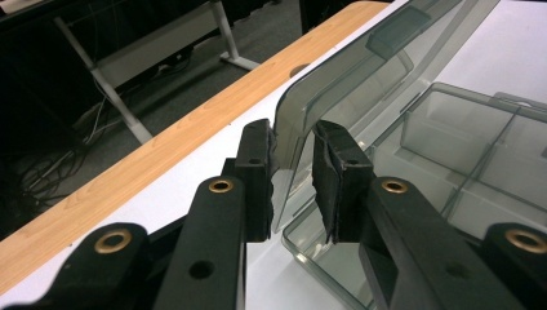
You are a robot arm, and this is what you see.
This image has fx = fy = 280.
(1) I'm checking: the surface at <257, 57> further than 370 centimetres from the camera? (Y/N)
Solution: N
